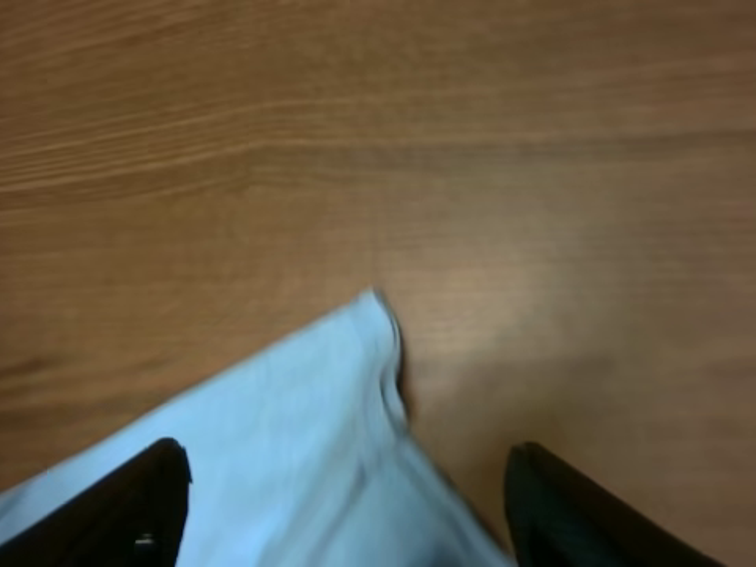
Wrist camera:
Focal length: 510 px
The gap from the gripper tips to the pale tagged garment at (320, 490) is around 13.3 cm.
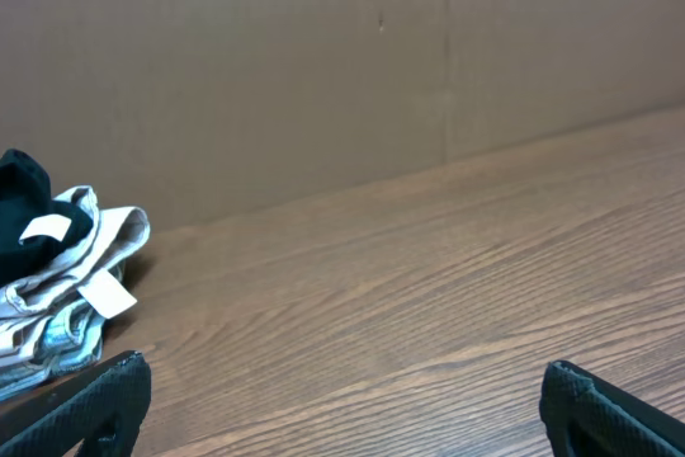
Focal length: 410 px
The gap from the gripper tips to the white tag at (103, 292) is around 38.3 cm.
